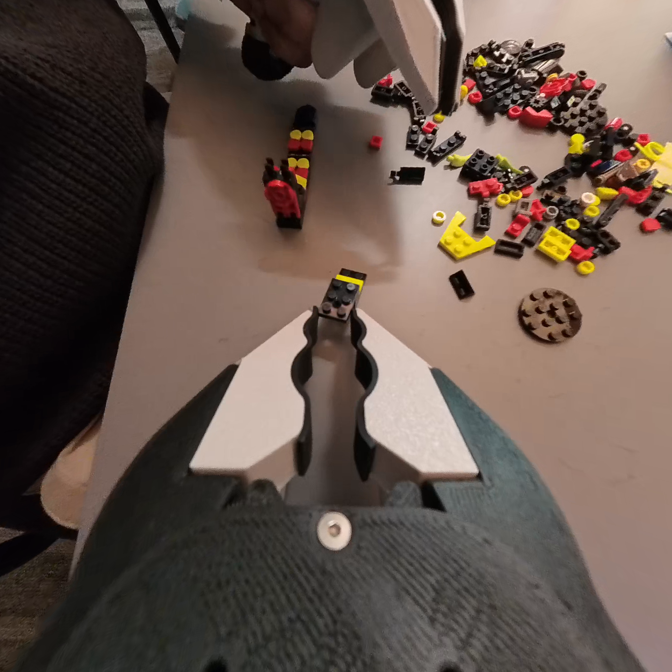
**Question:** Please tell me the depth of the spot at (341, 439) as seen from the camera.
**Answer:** 0.148 meters

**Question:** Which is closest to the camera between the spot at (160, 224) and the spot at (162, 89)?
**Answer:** the spot at (160, 224)

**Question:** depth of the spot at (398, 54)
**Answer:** 0.118 meters

